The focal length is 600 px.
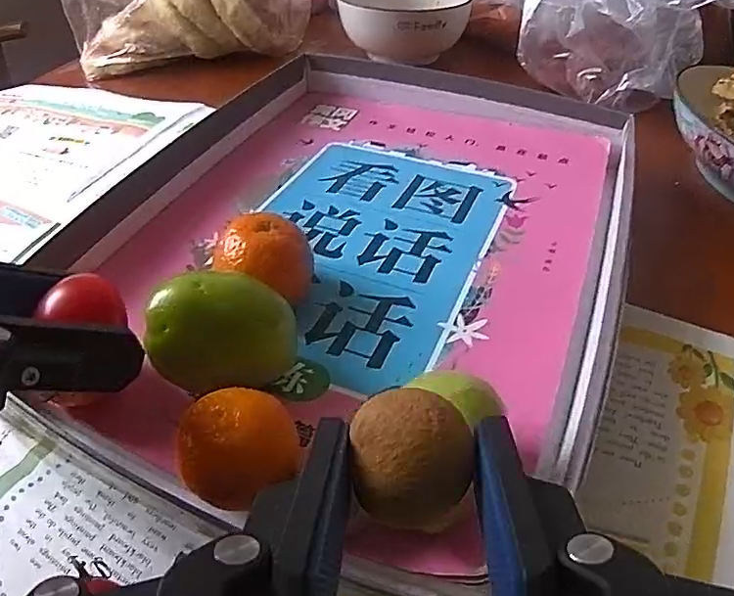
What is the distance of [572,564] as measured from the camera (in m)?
0.075

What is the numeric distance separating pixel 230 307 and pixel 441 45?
0.348m

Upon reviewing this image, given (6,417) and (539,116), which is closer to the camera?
(6,417)

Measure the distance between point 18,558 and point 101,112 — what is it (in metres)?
0.362

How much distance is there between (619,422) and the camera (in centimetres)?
21.4

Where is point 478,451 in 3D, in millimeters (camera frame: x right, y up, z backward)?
(22, -30, -115)

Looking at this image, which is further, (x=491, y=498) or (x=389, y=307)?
(x=389, y=307)

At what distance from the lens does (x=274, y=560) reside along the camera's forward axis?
8.1cm

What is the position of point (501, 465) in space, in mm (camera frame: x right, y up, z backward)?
(23, -30, -101)

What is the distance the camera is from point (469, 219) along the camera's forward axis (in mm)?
295

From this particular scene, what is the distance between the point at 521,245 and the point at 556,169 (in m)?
0.077

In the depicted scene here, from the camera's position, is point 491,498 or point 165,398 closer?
point 491,498

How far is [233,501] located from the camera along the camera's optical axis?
0.163m

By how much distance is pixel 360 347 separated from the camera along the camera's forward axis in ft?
0.764

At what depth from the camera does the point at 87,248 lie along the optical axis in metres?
0.260

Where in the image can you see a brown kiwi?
(409, 452)

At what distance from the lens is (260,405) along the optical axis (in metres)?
0.175

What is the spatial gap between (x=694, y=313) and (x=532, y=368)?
10.0cm
